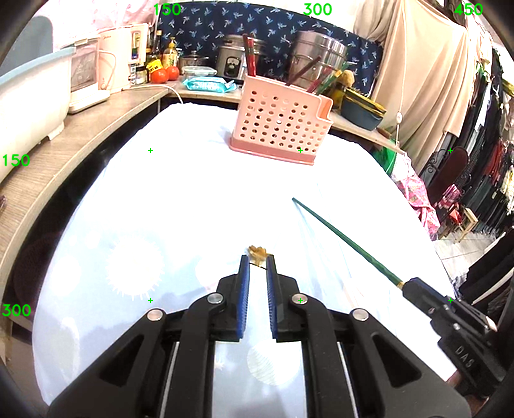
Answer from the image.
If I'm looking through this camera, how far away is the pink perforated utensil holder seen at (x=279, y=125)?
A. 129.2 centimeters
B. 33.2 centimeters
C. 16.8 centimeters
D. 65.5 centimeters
B
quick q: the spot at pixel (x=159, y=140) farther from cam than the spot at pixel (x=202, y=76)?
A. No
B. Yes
A
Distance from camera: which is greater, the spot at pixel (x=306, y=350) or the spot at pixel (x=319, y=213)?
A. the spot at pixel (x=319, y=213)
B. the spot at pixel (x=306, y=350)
A
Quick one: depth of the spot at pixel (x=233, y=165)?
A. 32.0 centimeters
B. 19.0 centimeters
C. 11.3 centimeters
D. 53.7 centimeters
A
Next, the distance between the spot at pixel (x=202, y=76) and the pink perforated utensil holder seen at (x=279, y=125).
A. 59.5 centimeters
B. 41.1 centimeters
A
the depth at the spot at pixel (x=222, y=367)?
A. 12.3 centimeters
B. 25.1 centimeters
A
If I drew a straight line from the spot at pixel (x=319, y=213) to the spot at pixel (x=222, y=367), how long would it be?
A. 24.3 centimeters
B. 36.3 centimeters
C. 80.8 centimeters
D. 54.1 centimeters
A
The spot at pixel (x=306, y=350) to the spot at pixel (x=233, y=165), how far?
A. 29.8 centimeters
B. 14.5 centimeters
A
